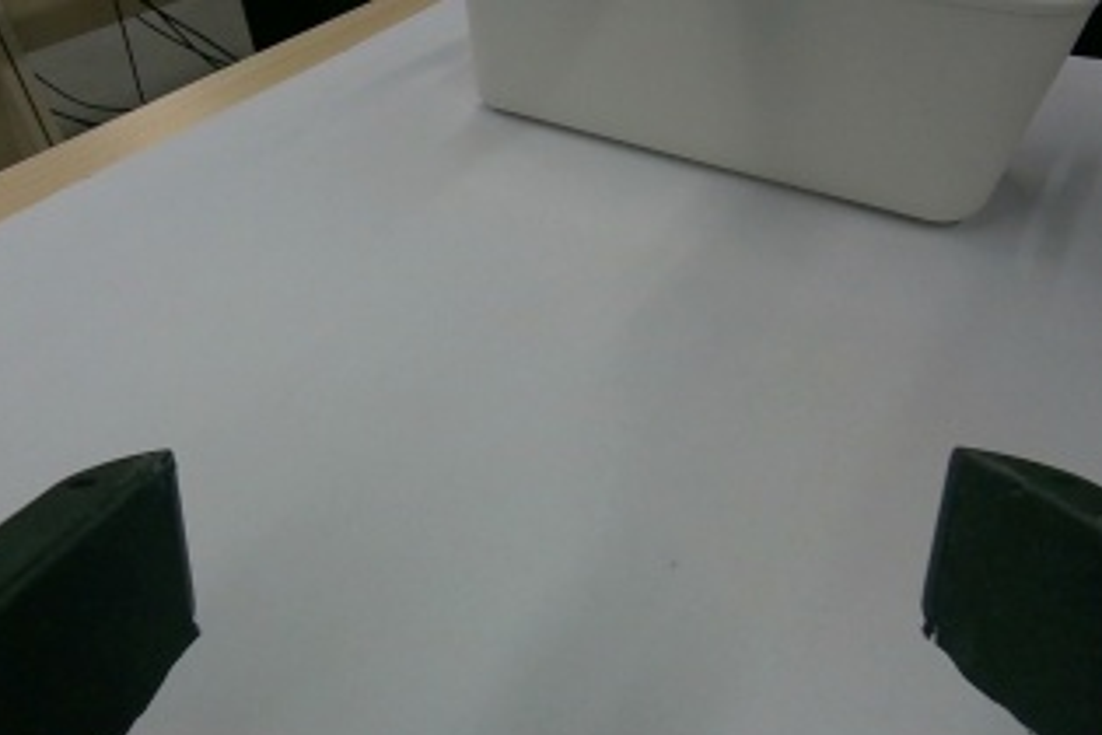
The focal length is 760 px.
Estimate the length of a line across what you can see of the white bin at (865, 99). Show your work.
Real size ≈ 24.3 cm
Edges: (505, 110), (1033, 110)
Apparent size = 1033 − 505 = 528 px
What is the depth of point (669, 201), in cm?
36.6
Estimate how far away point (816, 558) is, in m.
0.224
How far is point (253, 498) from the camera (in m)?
0.244
